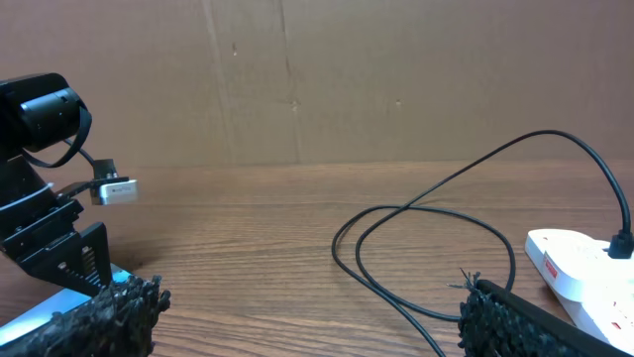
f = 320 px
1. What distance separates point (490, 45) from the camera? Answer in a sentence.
Point (490, 45) appears at a camera distance of 513 millimeters.
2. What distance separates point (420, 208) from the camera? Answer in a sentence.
Point (420, 208) appears at a camera distance of 459 millimeters.
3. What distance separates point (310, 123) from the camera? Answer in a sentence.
Point (310, 123) appears at a camera distance of 618 millimeters.
